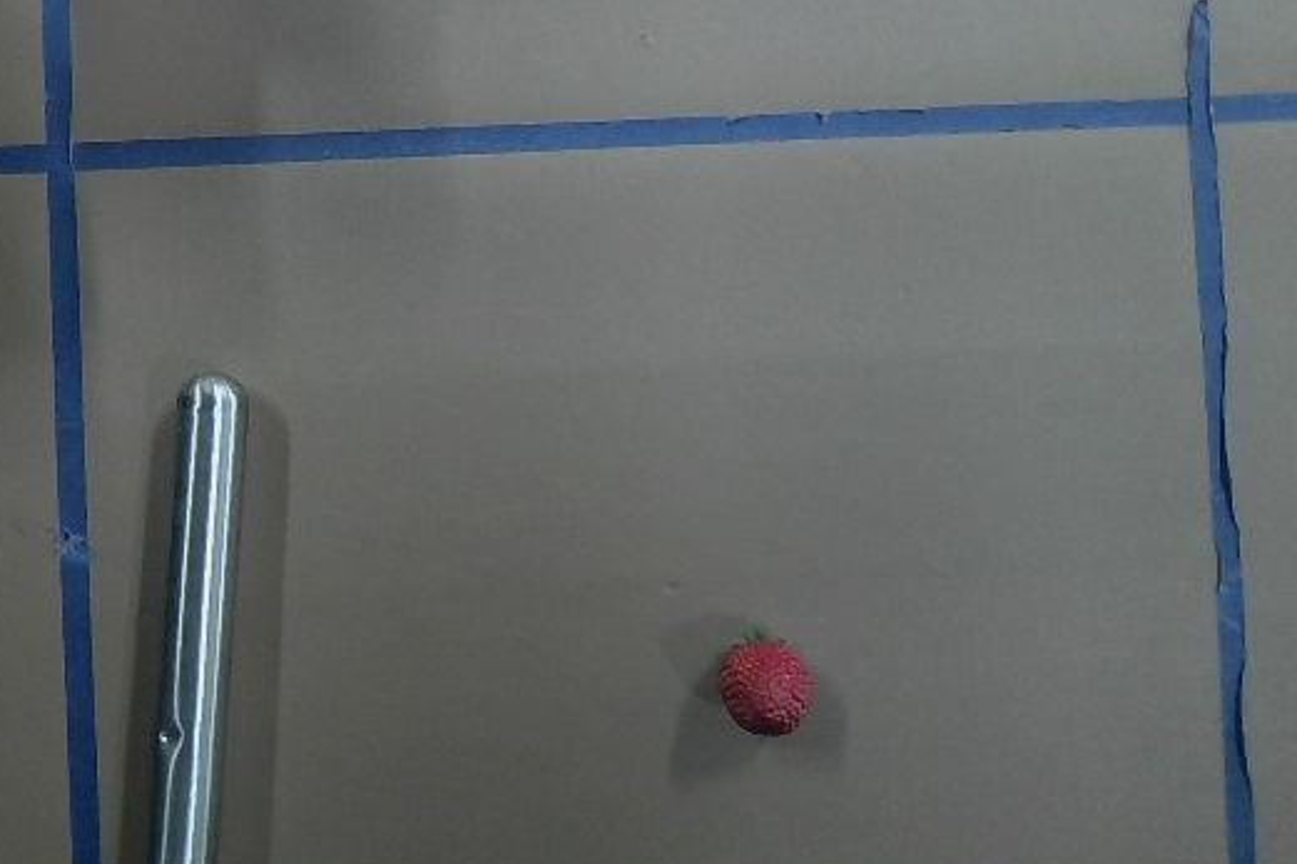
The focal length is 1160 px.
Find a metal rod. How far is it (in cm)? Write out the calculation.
Location: (197, 623)
Edge pixels: (164, 641), (229, 645)
Size in pixels = √((229 − 164)² + (645 − 641)²) = 65 px
Real size ≈ 2.1 cm
Distance from the camera = focal length × real size ÷ size in pixels = 1160 × 2.1 ÷ 65 = 37.5 cm
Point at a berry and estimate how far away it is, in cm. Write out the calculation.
Location: (767, 685)
Edge pixels: (733, 718), (798, 653)
Size in pixels = √((798 − 733)² + (718 − 653)²) = 92 px
Real size ≈ 3.0 cm
Distance from the camera = focal length × real size ÷ size in pixels = 1160 × 3.0 ÷ 92 = 37.8 cm
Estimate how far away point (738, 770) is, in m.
0.398
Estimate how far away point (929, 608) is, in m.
0.400
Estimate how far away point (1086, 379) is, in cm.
40.2
